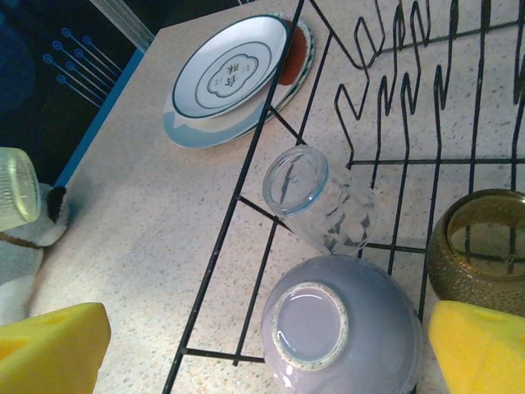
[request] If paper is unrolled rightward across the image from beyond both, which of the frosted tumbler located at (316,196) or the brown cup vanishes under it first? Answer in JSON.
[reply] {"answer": "the frosted tumbler"}
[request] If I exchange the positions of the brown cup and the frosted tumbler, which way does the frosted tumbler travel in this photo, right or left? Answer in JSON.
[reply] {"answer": "right"}
